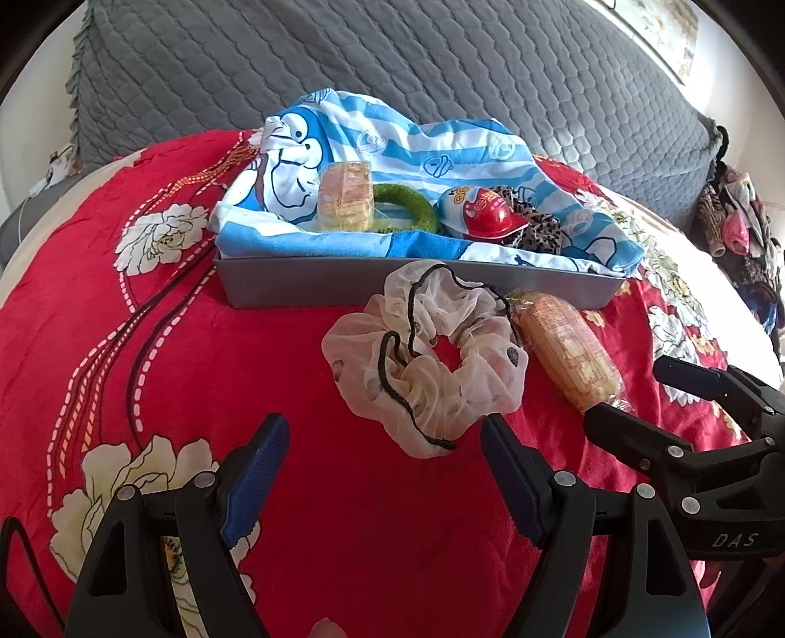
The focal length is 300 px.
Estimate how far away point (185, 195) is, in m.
0.22
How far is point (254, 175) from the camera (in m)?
0.18
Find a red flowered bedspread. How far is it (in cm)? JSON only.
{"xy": [132, 373], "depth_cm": 12.5}
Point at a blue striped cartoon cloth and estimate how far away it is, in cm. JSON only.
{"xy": [265, 216], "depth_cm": 14.6}
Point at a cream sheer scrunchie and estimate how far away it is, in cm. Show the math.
Position in the image: (431, 308)
Edges: (384, 286), (471, 424)
Apparent size = √((471 - 384)² + (424 - 286)²) = 163 px
Real size ≈ 6.9 cm
Depth = focal length · real size / apparent size = 300 · 6.9 / 163 = 12.7 cm
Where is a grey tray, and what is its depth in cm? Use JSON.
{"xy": [254, 282], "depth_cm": 15.8}
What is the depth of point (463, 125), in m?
0.28
